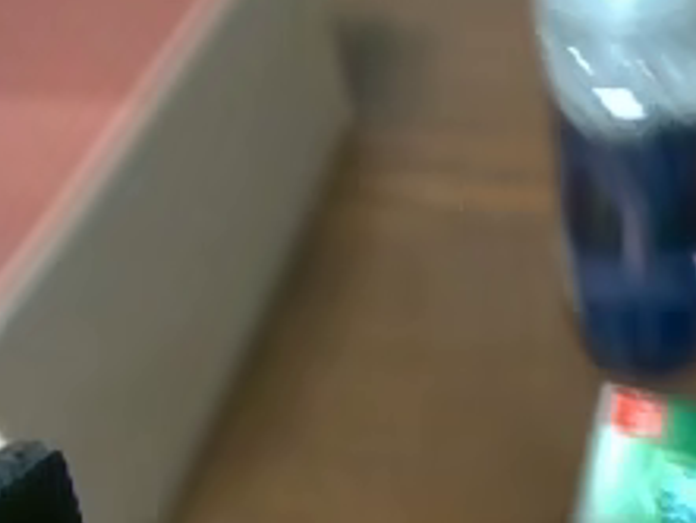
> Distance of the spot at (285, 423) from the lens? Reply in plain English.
Approximately 301 mm.
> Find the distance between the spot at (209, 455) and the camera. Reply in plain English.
The spot at (209, 455) sits about 299 mm away.
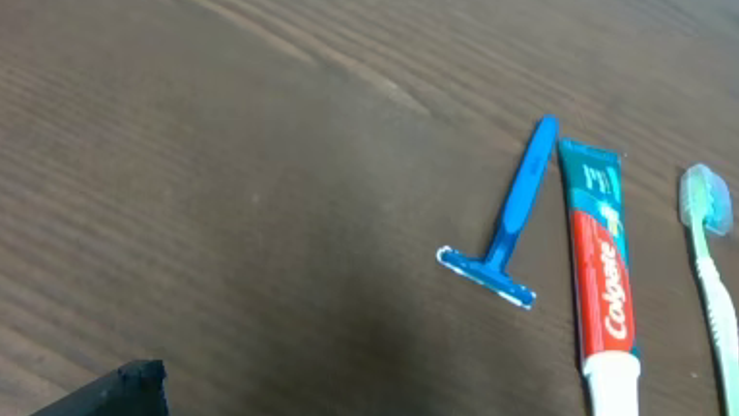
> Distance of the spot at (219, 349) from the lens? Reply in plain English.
Approximately 224 mm.
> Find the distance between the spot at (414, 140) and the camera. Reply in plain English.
The spot at (414, 140) sits about 301 mm away.
